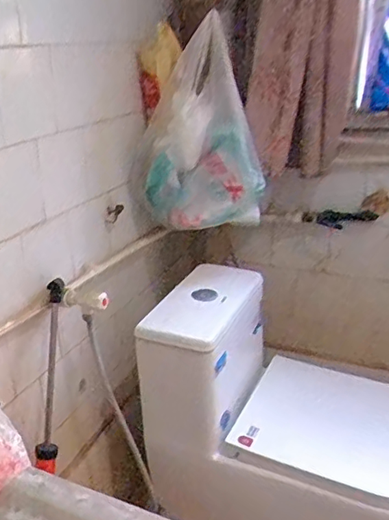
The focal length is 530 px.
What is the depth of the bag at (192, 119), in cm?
107.0
